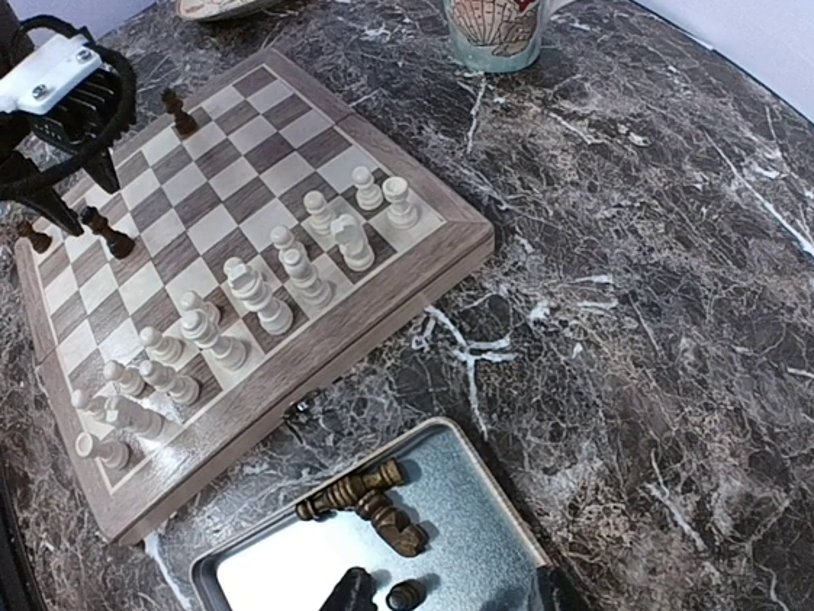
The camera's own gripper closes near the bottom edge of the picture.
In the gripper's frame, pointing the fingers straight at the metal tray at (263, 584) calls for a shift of 100 mm left and 129 mm down.
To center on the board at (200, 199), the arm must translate left.
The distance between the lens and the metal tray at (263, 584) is 229 mm.
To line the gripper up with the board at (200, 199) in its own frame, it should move 172 mm left and 42 mm up.
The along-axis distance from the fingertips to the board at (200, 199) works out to 251 mm.
